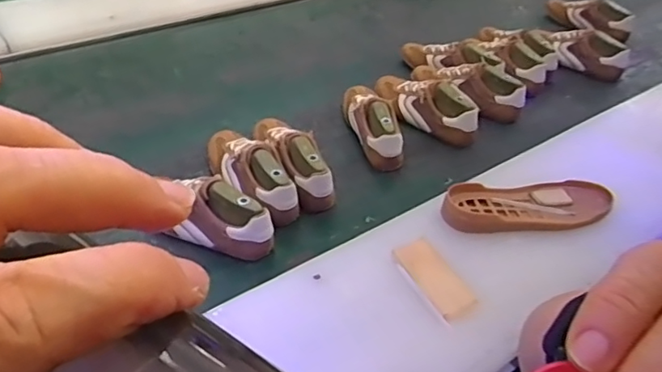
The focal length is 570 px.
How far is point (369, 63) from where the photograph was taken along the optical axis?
1377mm

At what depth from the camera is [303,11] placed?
1.618 metres

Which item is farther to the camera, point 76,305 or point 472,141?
point 472,141

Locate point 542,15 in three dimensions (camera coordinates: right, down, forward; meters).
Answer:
(0.615, -0.495, 1.662)

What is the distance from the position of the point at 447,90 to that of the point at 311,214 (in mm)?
371

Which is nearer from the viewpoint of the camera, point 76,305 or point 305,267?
point 76,305

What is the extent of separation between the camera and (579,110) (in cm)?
125.6

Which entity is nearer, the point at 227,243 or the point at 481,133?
the point at 227,243

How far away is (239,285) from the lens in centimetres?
77.5

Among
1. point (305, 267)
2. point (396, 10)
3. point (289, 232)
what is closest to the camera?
point (305, 267)

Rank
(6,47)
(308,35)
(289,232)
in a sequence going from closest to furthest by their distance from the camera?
(289,232), (6,47), (308,35)

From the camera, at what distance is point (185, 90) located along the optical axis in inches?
47.58

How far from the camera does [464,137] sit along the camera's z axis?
106.8cm

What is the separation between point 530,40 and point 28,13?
3.751 feet

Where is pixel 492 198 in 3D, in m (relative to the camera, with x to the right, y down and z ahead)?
(0.239, 0.019, 0.845)

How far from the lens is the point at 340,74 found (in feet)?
4.328

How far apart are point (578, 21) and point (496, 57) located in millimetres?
523

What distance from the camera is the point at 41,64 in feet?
3.857

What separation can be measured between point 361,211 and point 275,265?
181mm

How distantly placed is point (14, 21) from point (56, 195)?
1.387 metres

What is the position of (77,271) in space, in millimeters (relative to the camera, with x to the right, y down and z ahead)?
(-45, 15, 101)

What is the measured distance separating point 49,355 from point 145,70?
122.6 cm

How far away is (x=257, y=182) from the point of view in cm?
87.0
